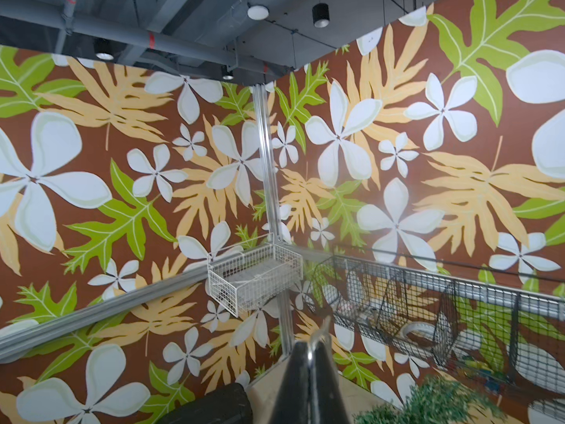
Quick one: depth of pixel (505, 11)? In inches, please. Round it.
approx. 16 inches
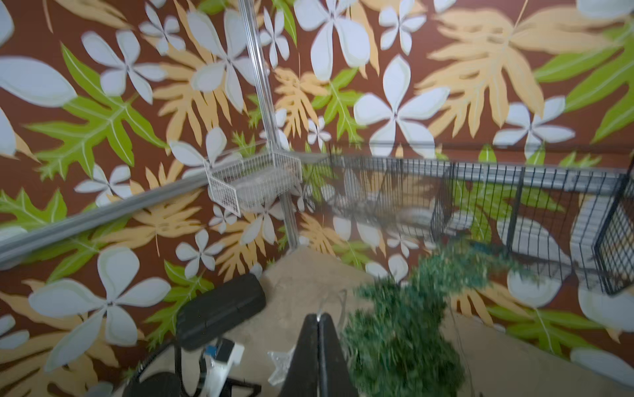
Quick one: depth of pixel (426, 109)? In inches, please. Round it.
approx. 19 inches
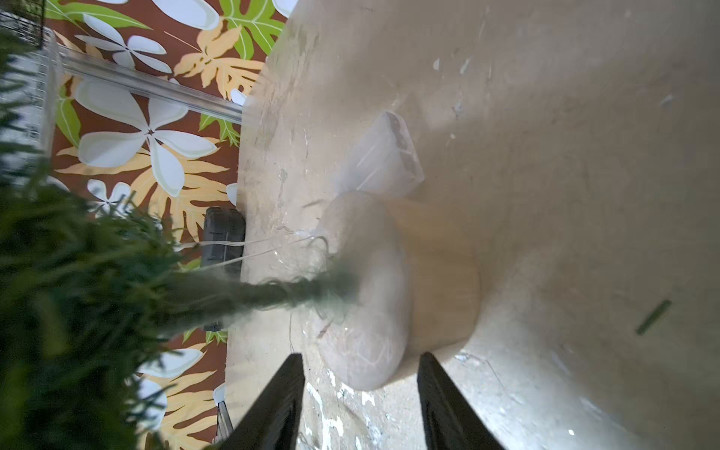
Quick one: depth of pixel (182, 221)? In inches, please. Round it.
approx. 25 inches
